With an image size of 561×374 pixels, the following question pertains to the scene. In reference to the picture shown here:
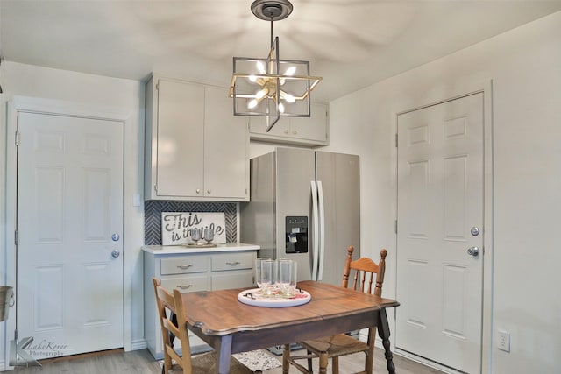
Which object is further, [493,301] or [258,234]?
[258,234]

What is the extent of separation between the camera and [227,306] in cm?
198

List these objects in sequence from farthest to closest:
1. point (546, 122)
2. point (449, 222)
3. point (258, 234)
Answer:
point (258, 234) > point (449, 222) > point (546, 122)

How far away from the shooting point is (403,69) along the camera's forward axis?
136 inches

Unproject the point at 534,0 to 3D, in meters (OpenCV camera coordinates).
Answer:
(1.44, -1.06, 2.33)

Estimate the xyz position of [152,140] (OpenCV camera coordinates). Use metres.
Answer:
(-1.09, -0.40, 3.51)

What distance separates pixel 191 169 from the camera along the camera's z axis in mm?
3646

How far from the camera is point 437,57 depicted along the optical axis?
320 cm

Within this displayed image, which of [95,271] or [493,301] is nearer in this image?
[493,301]

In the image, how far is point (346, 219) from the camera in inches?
153

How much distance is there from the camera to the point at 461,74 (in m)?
3.05

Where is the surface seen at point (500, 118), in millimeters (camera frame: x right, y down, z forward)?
(1494, -465, 2783)

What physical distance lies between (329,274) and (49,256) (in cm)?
239

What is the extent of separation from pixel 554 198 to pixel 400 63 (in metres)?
1.52

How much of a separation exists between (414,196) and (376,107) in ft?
3.15

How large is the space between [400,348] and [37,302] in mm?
3003

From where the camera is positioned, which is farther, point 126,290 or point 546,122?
point 126,290

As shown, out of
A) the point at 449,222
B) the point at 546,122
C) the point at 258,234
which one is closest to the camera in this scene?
the point at 546,122

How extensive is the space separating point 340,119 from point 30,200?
295 cm

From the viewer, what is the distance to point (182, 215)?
3885 mm

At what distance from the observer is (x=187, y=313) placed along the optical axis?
1.87 meters

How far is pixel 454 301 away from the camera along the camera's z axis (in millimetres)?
3041

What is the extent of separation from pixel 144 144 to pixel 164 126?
1.06 ft
